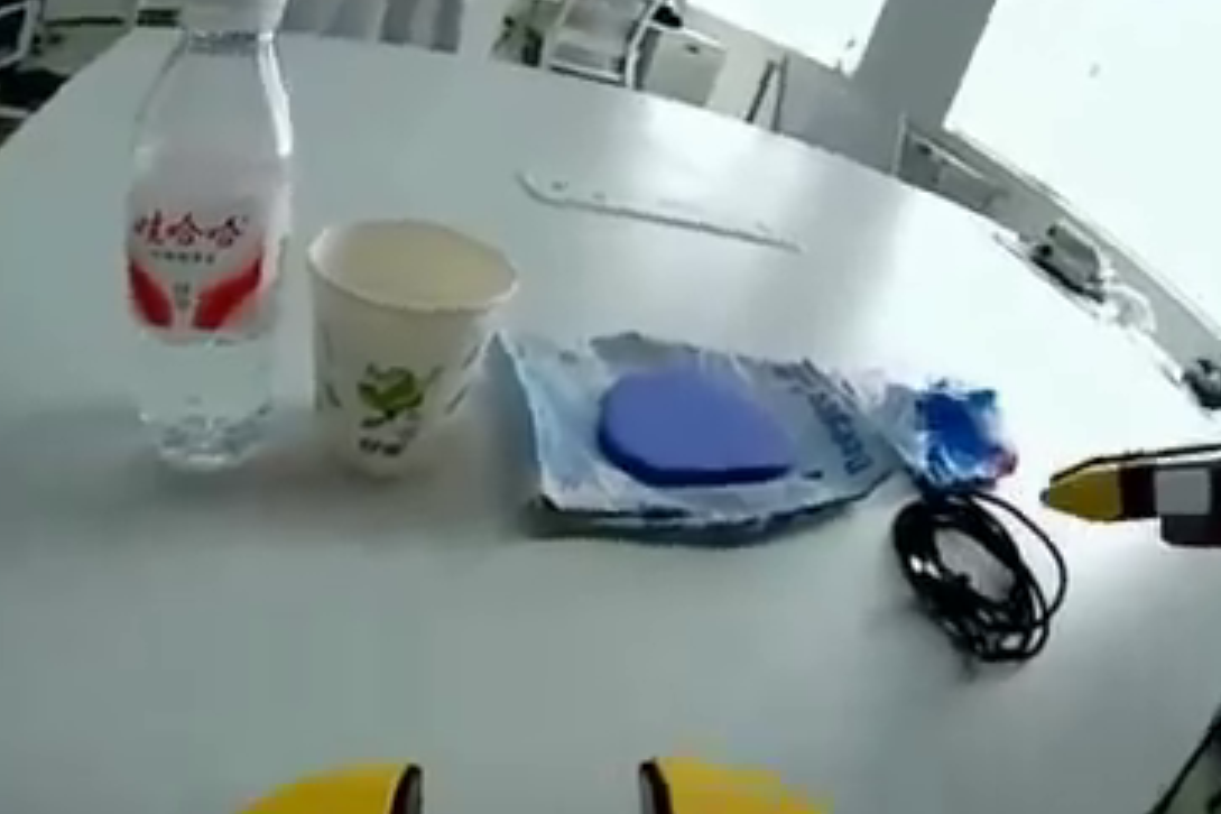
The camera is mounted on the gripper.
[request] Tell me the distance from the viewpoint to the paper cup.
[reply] 0.218 m
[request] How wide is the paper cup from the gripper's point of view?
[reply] 0.059 m
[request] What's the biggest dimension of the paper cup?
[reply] 0.089 m
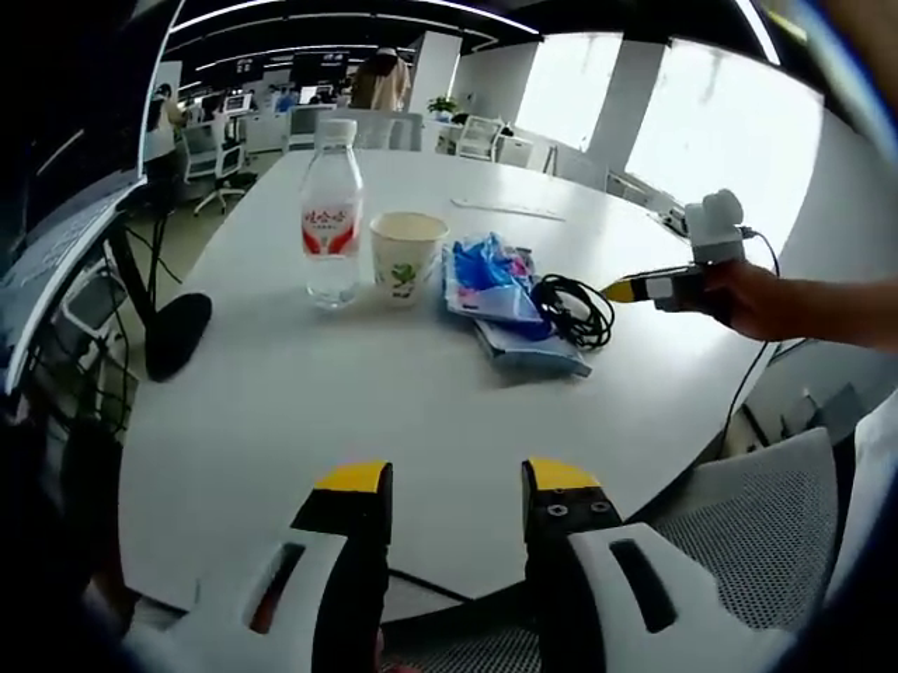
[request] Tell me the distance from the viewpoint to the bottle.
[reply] 0.196 m
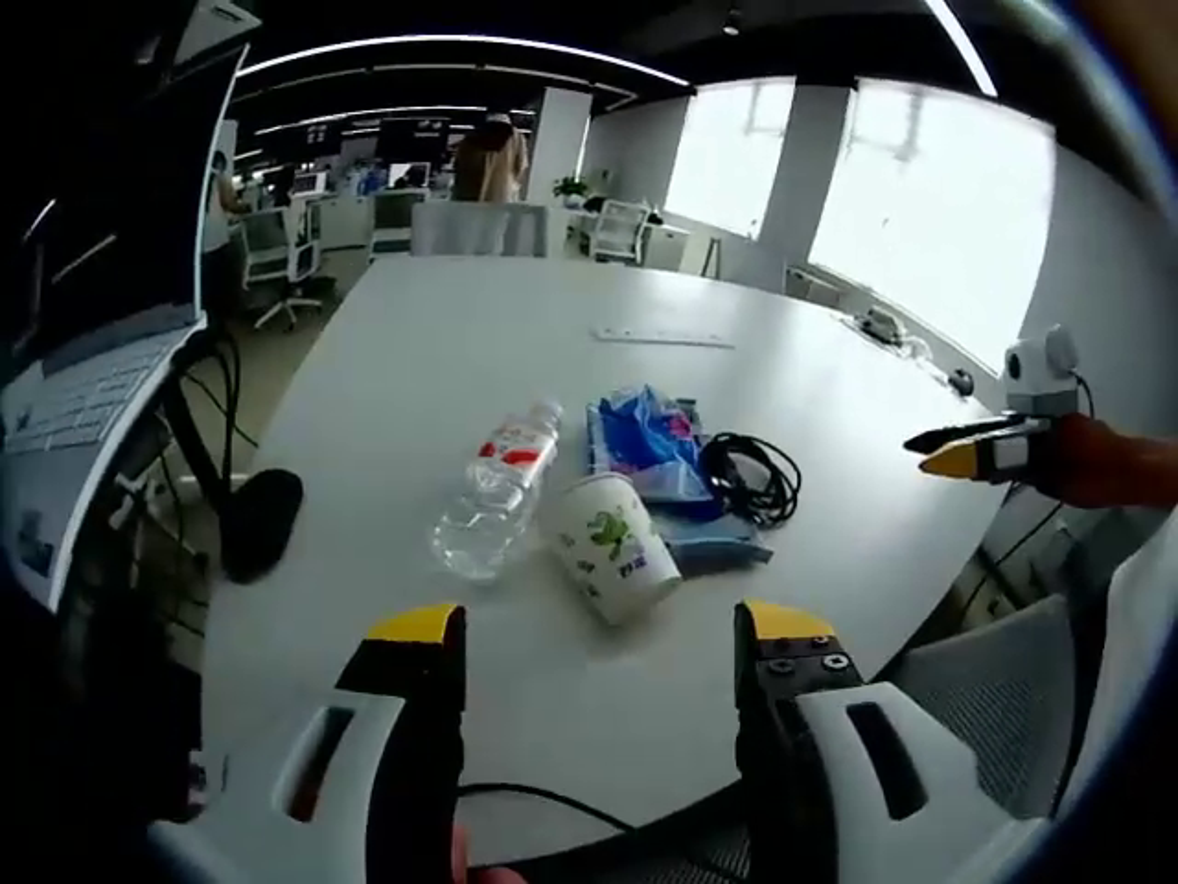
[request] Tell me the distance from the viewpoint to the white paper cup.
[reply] 0.226 m
